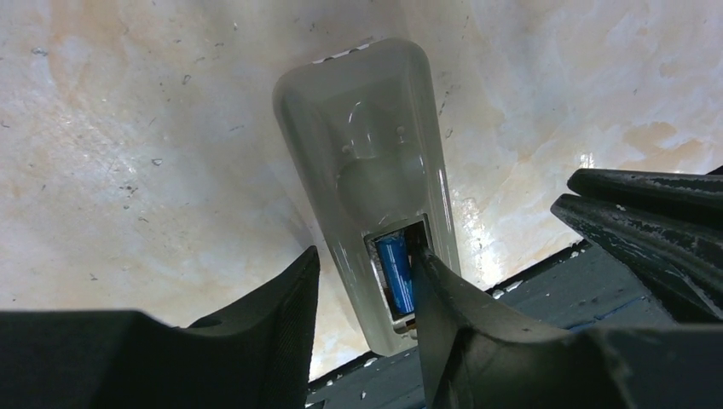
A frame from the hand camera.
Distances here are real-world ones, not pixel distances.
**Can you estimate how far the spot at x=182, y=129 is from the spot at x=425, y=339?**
The spot at x=182, y=129 lies at a distance from the spot at x=425, y=339 of about 9.9 centimetres.

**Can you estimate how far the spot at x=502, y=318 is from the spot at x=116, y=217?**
The spot at x=502, y=318 lies at a distance from the spot at x=116, y=217 of about 12.4 centimetres.

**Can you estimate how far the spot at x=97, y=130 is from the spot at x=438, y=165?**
The spot at x=97, y=130 lies at a distance from the spot at x=438, y=165 of about 10.8 centimetres.

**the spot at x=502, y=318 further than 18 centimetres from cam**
No.

